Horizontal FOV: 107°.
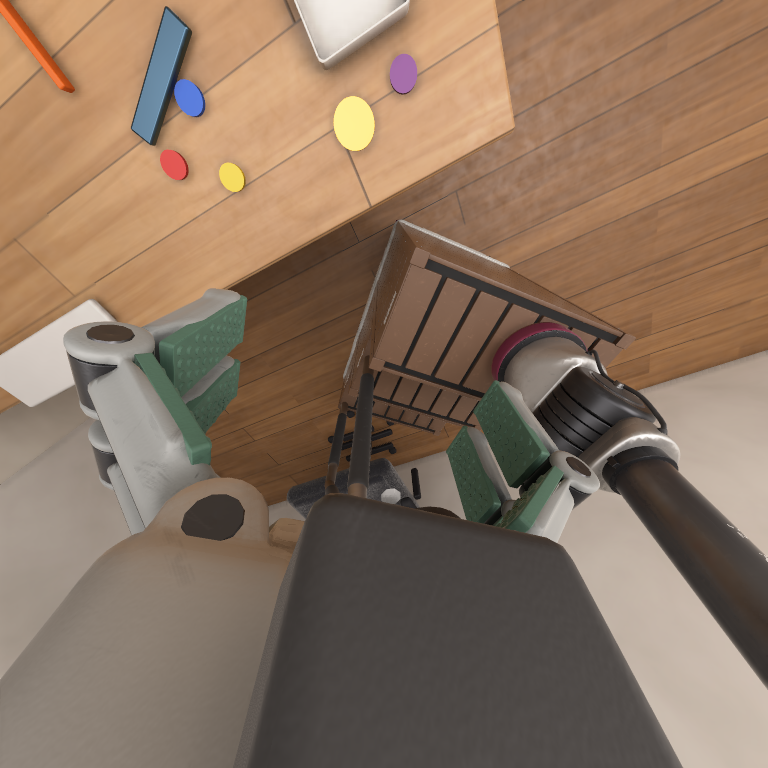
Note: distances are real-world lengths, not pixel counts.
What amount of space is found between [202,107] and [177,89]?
0.039 metres

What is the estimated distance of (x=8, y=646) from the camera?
106.1 centimetres

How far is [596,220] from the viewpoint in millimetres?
1218

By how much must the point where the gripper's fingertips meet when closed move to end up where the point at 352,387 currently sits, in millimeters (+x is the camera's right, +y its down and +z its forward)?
(-94, 10, 796)

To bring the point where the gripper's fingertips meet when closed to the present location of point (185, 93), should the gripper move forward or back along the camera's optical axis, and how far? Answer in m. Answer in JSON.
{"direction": "forward", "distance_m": 0.329}

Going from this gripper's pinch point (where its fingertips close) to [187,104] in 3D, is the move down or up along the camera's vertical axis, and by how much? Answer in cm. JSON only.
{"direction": "up", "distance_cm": 46.5}

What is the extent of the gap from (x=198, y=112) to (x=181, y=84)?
0.037 m

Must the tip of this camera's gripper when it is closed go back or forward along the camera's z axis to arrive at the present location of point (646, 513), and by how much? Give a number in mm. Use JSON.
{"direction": "forward", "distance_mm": 182}

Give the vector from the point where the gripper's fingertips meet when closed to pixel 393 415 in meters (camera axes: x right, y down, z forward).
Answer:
(0.053, 0.142, 1.157)

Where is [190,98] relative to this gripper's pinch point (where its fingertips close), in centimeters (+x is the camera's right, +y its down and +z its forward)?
(-30.9, -47.1, 33.2)

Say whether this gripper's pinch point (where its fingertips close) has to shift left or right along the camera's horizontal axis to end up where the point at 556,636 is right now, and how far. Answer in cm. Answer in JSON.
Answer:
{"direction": "right", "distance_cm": 2.5}

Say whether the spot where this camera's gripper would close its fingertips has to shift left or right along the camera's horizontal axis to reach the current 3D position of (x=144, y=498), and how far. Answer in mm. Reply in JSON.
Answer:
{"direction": "left", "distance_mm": 32}

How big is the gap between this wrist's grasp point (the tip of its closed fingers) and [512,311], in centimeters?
51.8

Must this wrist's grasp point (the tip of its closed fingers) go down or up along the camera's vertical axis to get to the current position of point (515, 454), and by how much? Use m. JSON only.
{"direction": "down", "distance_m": 0.025}

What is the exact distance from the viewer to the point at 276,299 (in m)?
1.401

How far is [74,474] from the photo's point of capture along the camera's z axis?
1.400 metres

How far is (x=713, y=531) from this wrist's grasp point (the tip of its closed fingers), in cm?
37.5

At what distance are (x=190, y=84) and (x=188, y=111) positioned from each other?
0.116 feet

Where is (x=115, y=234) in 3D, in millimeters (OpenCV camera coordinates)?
(-551, -307, 583)

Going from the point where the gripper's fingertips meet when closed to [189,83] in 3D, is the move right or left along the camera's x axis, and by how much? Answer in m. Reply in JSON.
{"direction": "left", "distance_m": 0.304}
